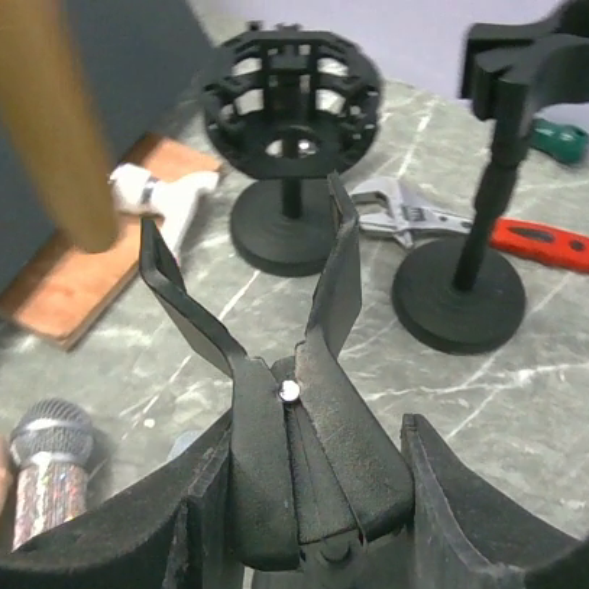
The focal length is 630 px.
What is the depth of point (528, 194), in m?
0.592
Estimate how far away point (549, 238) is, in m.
0.545
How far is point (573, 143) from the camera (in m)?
0.593
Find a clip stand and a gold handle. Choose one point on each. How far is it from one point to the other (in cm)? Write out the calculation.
Clip stand: at (297, 138), depth ≈ 38.5 cm
Gold handle: at (10, 32), depth ≈ 18.3 cm
Gap in the image plane ≈ 7.5 cm
Depth gap = 38.5 − 18.3 = 20.2 cm
Distance = √(gap in the image plane² + depth gap²) = √(7.5² + 20.2²) = 21.5 cm
